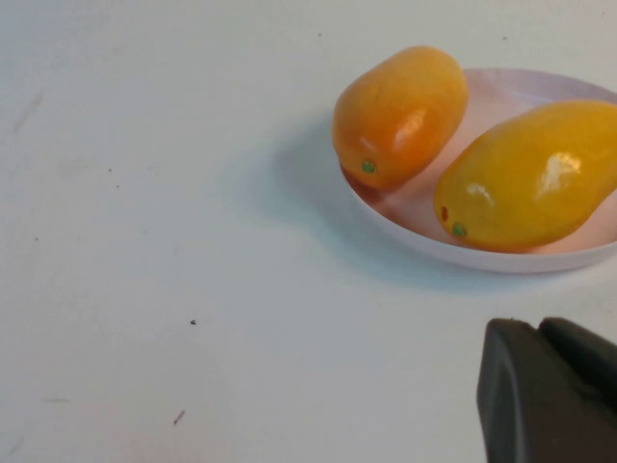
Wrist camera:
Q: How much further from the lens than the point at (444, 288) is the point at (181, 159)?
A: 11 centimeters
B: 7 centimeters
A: A
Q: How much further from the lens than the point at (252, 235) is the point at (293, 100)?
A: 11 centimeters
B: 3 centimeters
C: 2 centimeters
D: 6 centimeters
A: A
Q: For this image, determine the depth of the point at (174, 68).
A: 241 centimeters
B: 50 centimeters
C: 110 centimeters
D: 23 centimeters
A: B
